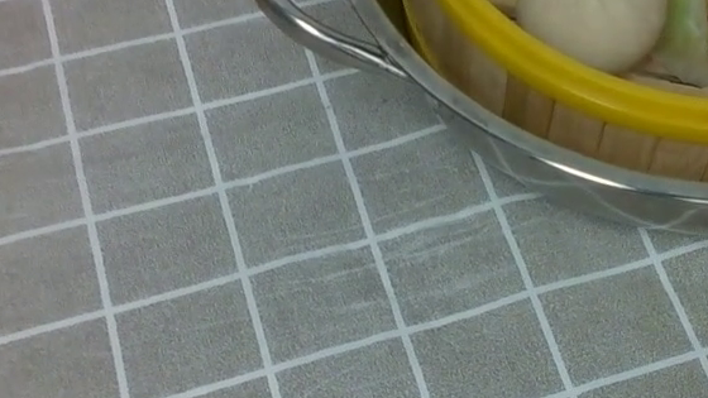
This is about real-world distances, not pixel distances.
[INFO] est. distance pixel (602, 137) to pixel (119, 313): 17.5 centimeters
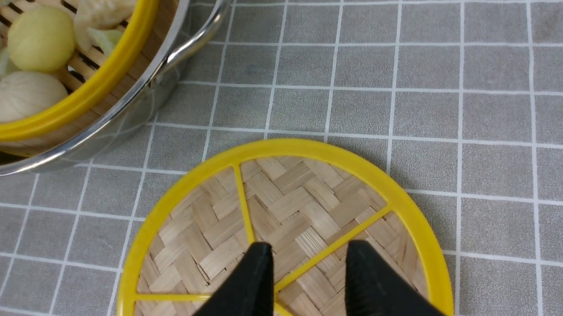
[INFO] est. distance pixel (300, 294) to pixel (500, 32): 24.8 centimeters
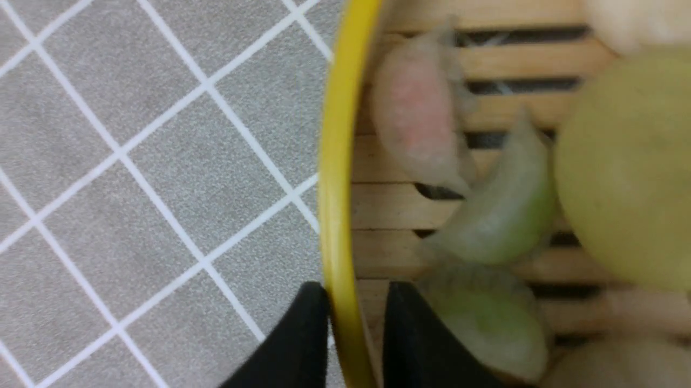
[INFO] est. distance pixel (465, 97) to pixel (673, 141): 4.9 centimeters
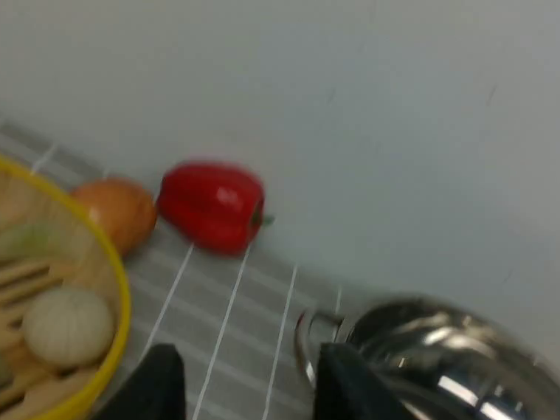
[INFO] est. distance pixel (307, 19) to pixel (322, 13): 1.1 centimeters
